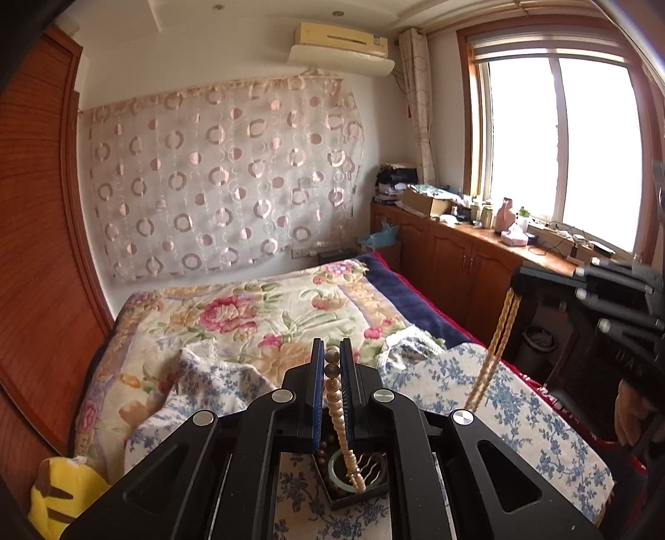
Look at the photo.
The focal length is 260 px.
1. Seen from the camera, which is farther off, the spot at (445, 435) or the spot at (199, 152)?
I'd go with the spot at (199, 152).
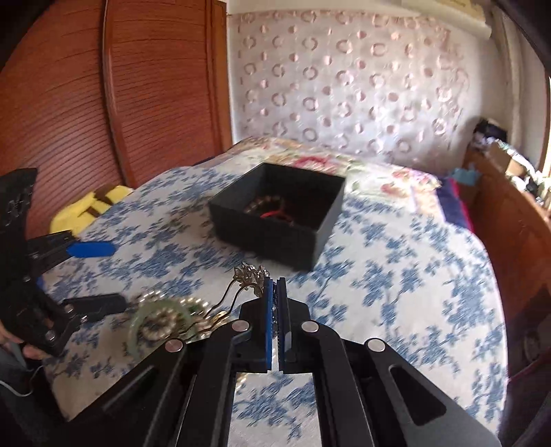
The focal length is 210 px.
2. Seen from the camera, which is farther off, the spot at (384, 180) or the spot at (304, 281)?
I'd go with the spot at (384, 180).
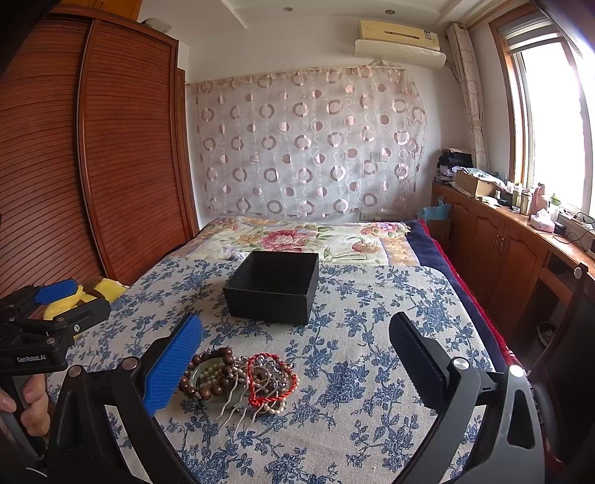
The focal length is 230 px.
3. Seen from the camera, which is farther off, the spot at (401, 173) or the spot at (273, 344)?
I'd go with the spot at (401, 173).
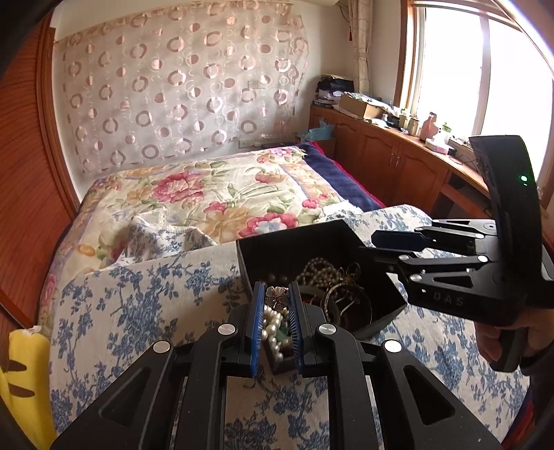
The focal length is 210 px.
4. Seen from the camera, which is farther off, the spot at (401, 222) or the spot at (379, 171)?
I'd go with the spot at (379, 171).
